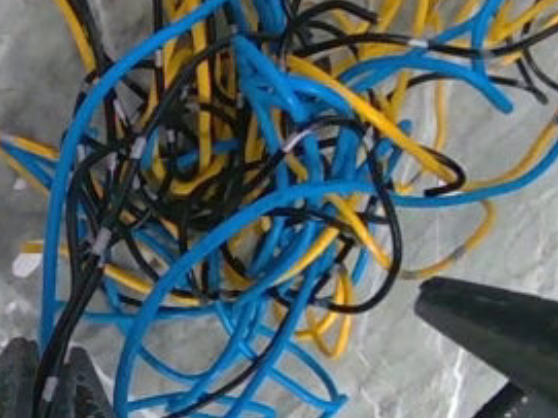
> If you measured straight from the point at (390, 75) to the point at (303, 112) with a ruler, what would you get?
About 4.6 cm.
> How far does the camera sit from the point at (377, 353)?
Close to 23.3 cm.
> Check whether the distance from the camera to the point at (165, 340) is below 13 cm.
No
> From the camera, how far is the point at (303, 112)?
That's 15.8 cm.
